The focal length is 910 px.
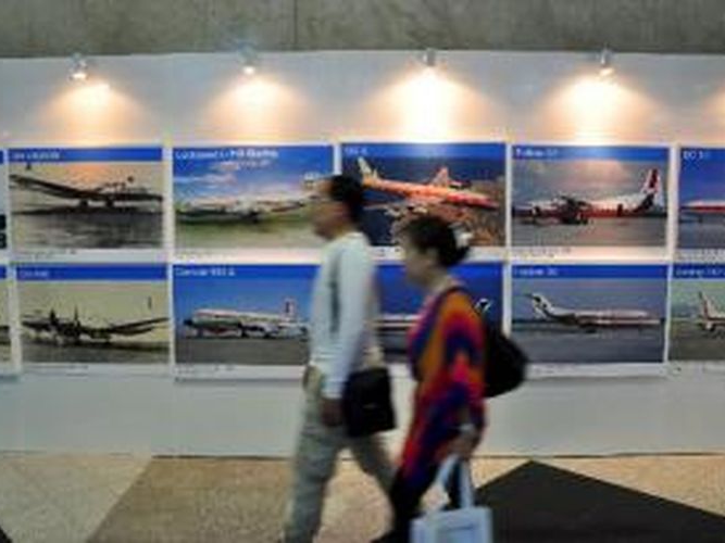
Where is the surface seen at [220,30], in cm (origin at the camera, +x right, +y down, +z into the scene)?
(-81, -137, 517)

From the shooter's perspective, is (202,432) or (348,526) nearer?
(348,526)

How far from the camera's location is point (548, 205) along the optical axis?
4979 mm

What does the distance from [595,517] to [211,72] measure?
9.89 feet

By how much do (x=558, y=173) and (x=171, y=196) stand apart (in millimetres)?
2119

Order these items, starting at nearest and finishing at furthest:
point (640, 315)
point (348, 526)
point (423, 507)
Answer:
1. point (423, 507)
2. point (348, 526)
3. point (640, 315)

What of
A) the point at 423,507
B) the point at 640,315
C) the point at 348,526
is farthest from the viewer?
the point at 640,315

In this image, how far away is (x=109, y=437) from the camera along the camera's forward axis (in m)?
5.15

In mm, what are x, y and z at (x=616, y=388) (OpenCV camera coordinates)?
(1424, 654, 5098)

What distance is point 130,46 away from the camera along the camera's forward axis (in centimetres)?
522

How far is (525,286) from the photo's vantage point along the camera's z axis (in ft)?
16.4

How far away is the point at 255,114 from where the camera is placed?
4.93 metres

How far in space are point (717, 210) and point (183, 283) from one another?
2.97 meters

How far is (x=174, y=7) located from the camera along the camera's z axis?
5.18 metres

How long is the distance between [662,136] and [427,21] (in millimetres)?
1451

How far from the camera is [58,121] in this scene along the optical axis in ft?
16.4

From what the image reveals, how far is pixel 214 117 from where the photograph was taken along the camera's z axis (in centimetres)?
493

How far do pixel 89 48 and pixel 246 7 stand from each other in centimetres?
94

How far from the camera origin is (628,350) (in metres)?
5.05

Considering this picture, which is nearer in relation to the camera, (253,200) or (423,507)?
(423,507)

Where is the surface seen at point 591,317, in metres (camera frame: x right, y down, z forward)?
(1.27, 0.26, 5.03)

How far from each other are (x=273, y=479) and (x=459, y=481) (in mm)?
2181

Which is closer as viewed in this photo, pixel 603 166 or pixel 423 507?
pixel 423 507
